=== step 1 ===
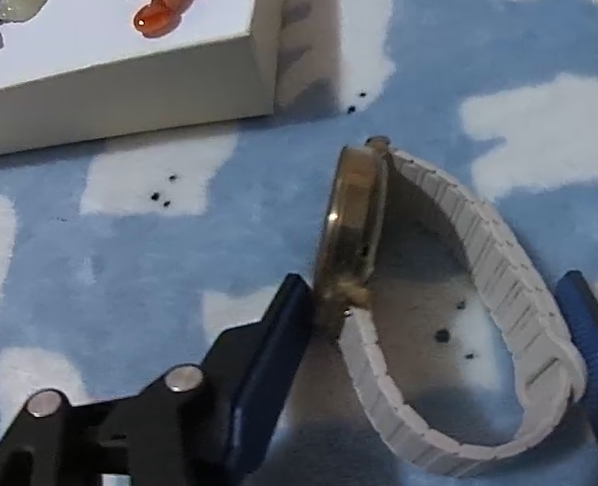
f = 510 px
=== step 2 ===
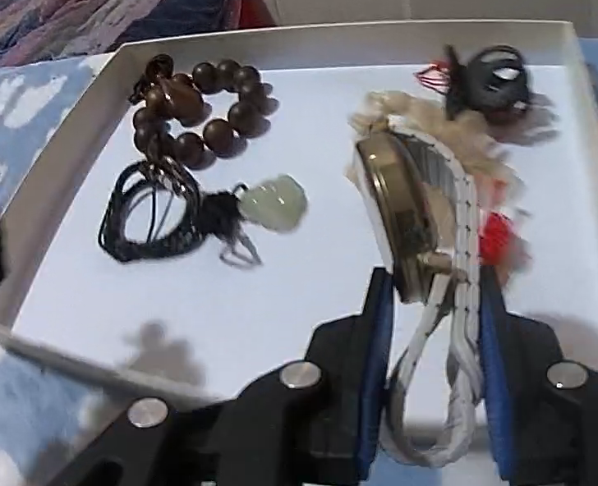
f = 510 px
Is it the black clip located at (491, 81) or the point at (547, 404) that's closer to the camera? the point at (547, 404)
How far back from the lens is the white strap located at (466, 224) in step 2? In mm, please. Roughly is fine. 108 millimeters
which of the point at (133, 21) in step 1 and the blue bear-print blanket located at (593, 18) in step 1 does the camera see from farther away the point at (133, 21) in step 1
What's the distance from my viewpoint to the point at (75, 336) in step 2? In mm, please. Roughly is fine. 256 millimeters
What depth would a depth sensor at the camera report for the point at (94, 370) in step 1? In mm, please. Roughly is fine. 135 millimeters
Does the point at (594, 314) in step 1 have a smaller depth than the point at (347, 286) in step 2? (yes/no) yes
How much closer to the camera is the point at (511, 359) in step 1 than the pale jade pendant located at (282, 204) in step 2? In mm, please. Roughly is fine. 147 millimeters
